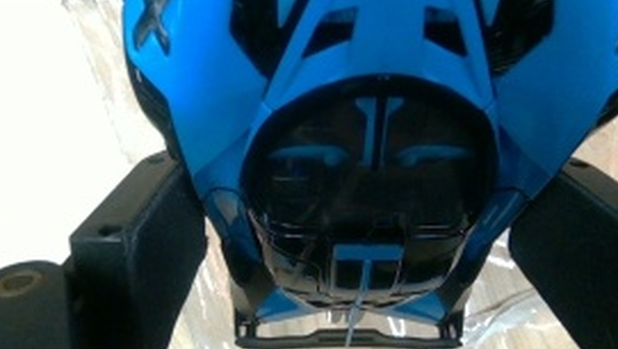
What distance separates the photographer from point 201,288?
0.253 m

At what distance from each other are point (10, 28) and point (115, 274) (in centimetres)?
20.9

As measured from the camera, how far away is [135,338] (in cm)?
7.2

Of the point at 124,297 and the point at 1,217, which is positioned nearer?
the point at 124,297

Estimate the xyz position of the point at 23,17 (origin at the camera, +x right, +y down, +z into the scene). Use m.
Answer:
(-0.132, -0.073, 0.226)

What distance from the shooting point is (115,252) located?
6.7cm

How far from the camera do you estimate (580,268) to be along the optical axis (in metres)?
0.080

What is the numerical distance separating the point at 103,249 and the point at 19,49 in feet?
0.670

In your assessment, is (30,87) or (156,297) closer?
(156,297)

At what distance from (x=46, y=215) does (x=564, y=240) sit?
22.6cm

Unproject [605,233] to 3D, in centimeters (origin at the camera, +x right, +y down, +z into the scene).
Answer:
(4.4, 0.9, 7.3)

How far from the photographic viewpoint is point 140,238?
70 millimetres

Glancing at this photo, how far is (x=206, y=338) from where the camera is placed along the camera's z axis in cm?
25.5

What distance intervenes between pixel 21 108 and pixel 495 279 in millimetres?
264

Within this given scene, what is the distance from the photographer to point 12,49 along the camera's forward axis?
0.743 feet

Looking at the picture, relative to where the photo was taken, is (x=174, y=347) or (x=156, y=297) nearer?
(x=156, y=297)

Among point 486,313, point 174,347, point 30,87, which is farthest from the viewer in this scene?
point 486,313

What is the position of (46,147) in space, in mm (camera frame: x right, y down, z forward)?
(-124, -13, 233)

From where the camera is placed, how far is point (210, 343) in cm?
25.6

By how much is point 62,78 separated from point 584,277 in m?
0.230

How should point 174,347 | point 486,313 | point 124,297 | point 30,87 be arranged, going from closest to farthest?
point 124,297
point 30,87
point 174,347
point 486,313

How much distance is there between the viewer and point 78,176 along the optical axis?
23.7 centimetres

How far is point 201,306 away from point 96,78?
124 mm
